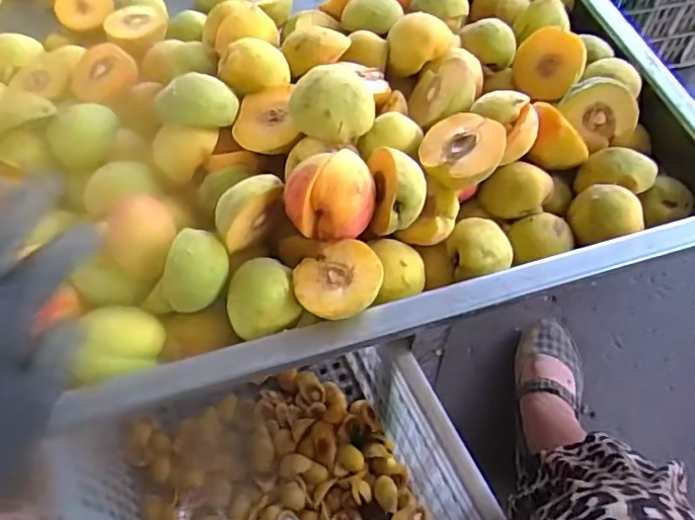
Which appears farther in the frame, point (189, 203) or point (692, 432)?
point (692, 432)

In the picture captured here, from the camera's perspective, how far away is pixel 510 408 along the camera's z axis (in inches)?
32.44

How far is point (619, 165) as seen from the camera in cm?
46.2

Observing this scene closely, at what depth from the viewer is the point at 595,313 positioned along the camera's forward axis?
955 millimetres

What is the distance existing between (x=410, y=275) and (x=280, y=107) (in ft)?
0.558

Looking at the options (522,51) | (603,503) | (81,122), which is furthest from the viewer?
(522,51)

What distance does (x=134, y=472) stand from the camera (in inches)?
29.47

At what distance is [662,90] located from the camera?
51.1 cm

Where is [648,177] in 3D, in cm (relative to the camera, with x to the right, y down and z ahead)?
(23.9, -6.6, 46.1)

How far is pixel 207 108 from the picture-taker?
451 mm

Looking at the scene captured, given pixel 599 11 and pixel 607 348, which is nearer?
pixel 599 11

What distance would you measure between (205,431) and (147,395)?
0.454m

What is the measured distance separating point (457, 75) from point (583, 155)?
121 millimetres

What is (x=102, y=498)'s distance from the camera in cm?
60.7

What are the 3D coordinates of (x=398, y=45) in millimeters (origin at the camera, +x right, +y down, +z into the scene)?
(45, -191, 515)

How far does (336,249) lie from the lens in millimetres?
400

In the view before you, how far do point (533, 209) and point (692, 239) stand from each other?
11.4 cm

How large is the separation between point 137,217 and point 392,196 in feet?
0.574

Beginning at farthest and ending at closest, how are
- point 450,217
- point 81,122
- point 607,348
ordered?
1. point 607,348
2. point 81,122
3. point 450,217

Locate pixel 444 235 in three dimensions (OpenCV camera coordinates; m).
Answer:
(0.071, -0.018, 0.424)

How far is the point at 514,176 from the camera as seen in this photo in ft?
1.468

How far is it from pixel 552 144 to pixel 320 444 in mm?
490
